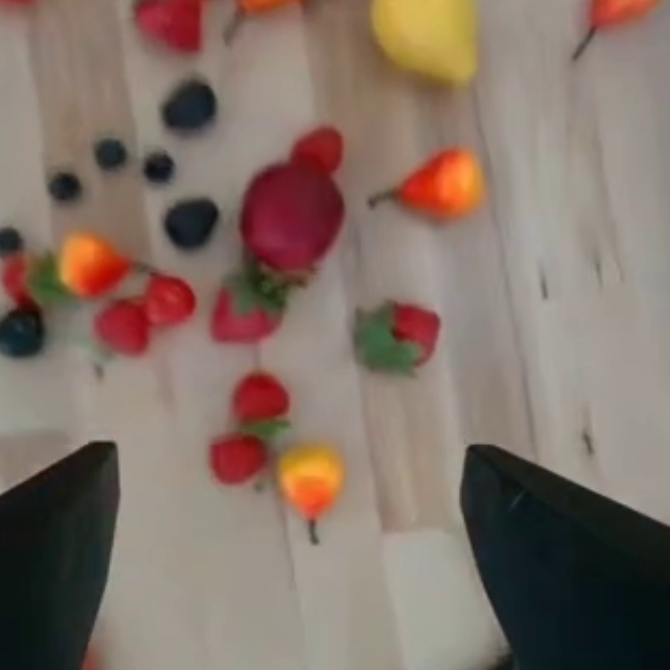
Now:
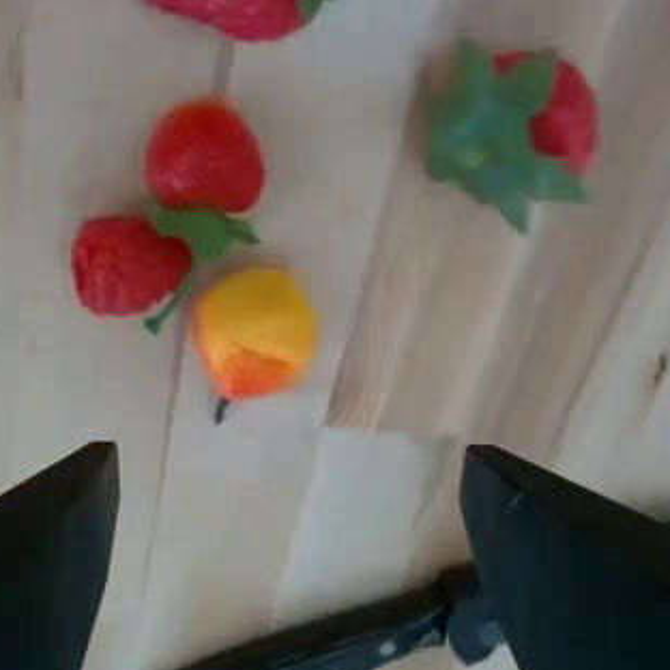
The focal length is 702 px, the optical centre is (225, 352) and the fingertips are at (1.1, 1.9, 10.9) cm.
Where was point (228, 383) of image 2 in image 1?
[301, 502]
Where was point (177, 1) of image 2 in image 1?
[227, 335]
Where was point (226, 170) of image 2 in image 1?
[267, 397]
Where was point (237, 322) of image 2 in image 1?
[294, 466]
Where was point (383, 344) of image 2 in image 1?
[395, 471]
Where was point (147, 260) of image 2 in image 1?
[242, 448]
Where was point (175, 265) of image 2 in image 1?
[258, 450]
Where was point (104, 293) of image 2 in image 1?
[228, 473]
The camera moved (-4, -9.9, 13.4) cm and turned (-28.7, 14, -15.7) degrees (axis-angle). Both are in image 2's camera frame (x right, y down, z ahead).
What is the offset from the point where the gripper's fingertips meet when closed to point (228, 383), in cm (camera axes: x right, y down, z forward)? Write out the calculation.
In image 1: (301, 502)
Lens distortion: small
Corrected for the turn = (301, 502) rotated by (28.7, -14, 15.7) degrees = (132, 136)
Shift in y = 136 − 383 = -247 px
Pixels from centre = 136 − 352 = -216 px
Depth = (focal length × move down − pixels from centre × move ahead) ÷ shift = (702 × (-9.9) − (-216) × 13.4) ÷ (-247) = (-6949.8 − (-2894.4)) ÷ (-247) = -4055.4 ÷ (-247) = 16.4 cm
Right of the camera = (x − centre x) × depth ÷ focal length = (228 − 225) × 16.4 ÷ 702 = 0.1 cm
Down from the camera = (y − centre y) × depth ÷ focal length = (383 − 352) × 16.4 ÷ 702 = 0.7 cm
Offset = (right, down, depth) − fingertips = (0.1, 0.7, 16.4) − (1.1, 1.9, 10.9) = (-1.0, -1.2, 5.5) cm
Would the fingertips close on that exact spot? no
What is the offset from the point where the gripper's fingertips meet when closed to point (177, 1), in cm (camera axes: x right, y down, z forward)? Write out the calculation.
In image 1: (227, 335)
Lens distortion: small
Corrected for the turn = (227, 335) rotated by (28.7, -14, 15.7) degrees = (98, -84)
Shift in y = -84 − 1 = -85 px
Pixels from centre = -84 − 352 = -436 px
Depth = (focal length × move down − pixels from centre × move ahead) ÷ shift = (702 × (-9.9) − (-436) × 13.4) ÷ (-85) = (-6949.8 − (-5842.4)) ÷ (-85) = -1107.4 ÷ (-85) = 13.0 cm
Right of the camera = (x − centre x) × depth ÷ focal length = (177 − 225) × 13.0 ÷ 702 = -0.9 cm
Down from the camera = (y − centre y) × depth ÷ focal length = (1 − 352) × 13.0 ÷ 702 = -6.5 cm
Offset = (right, down, depth) − fingertips = (-0.9, -6.5, 13.0) − (1.1, 1.9, 10.9) = (-2.0, -8.4, 2.1) cm
Would the fingertips close on that exact spot? no
